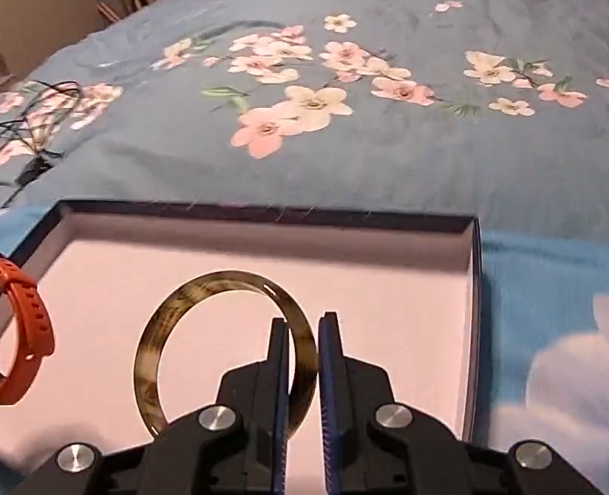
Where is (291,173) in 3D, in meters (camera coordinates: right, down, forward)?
(-0.013, -0.074, 0.453)

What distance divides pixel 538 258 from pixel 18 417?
31.0 centimetres

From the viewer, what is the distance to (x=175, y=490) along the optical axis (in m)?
0.063

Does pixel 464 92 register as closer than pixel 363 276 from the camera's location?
No

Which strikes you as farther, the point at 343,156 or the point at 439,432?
the point at 343,156

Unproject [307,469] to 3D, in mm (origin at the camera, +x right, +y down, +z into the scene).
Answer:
(1, 94, 177)

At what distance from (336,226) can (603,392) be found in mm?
167

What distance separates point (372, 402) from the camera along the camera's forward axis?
8.7 cm

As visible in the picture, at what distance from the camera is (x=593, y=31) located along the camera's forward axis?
2.275 feet

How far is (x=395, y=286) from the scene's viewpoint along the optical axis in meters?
0.242

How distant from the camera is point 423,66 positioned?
2.158ft

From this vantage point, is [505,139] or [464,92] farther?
[464,92]

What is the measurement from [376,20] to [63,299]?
778mm

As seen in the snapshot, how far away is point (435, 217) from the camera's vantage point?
0.234 m

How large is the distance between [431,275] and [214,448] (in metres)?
0.188

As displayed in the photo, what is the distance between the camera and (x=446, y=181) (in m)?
0.406

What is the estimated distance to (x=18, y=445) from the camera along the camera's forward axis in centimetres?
19.9
